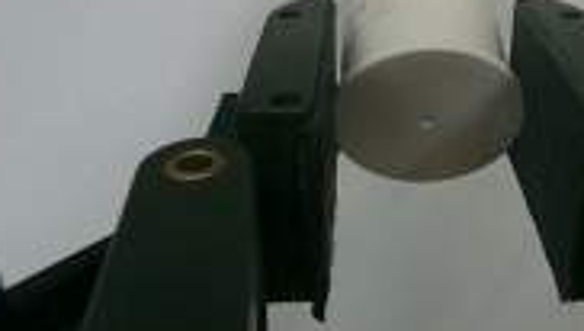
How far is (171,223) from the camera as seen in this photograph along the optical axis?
0.227ft

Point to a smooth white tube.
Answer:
[421,4]

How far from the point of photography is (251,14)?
205 millimetres

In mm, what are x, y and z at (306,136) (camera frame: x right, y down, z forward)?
(2, -3, 79)

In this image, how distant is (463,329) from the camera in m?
0.17

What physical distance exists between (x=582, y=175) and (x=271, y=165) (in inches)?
1.40

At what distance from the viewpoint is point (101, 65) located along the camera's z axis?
207 mm

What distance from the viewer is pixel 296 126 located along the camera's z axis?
0.258ft

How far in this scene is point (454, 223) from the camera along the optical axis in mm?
181

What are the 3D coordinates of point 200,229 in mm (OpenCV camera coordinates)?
(-8, 6, 68)

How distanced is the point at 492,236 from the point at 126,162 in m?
0.10

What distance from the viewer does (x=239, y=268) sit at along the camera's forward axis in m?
0.06

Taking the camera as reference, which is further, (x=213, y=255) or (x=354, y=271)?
(x=354, y=271)

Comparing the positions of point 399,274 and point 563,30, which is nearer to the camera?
point 563,30

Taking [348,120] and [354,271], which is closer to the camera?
[348,120]

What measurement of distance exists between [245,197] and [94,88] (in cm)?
14.5

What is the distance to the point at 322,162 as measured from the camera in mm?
82
